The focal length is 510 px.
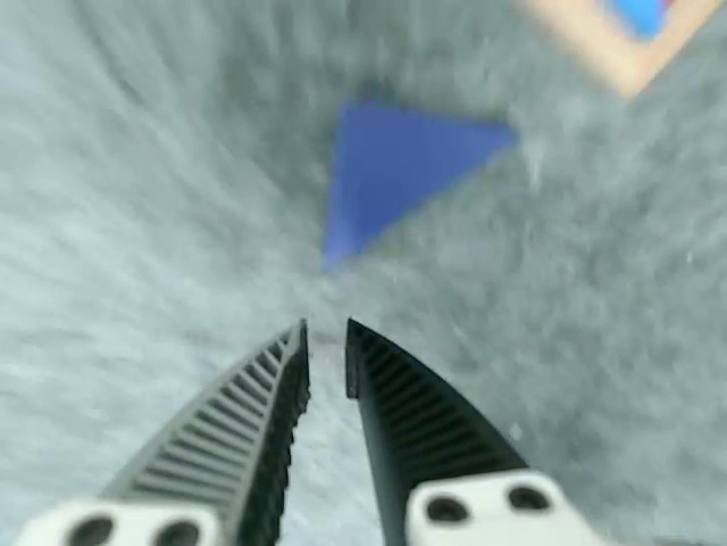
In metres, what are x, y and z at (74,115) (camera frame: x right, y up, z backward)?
(-0.081, 0.044, -0.144)

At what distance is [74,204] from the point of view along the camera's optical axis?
155 mm

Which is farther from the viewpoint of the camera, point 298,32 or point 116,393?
point 116,393

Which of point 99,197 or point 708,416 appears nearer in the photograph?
point 99,197

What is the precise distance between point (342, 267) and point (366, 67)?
59 mm

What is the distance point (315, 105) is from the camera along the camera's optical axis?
5.61 inches

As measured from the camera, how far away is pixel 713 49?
13.5 centimetres

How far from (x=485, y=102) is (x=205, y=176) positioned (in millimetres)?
83

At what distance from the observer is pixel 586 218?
15.4 centimetres

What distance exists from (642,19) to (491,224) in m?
0.064

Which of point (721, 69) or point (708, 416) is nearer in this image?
point (721, 69)

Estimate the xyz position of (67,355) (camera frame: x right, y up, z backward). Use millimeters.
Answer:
(-102, -28, -178)

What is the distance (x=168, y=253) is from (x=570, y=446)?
0.152 m

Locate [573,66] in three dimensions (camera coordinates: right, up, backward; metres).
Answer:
(0.056, 0.055, -0.137)

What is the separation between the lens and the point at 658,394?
175 mm

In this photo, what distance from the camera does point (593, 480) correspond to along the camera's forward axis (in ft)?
0.615

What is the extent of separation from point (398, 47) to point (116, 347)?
132 millimetres

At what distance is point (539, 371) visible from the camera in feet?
0.568

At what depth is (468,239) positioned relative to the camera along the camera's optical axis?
15.7 cm

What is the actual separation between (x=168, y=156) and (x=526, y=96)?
102 millimetres

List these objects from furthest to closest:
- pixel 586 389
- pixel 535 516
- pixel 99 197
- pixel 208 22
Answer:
1. pixel 586 389
2. pixel 99 197
3. pixel 208 22
4. pixel 535 516

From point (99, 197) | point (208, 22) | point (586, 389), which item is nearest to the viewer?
point (208, 22)

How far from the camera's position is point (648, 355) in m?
0.170
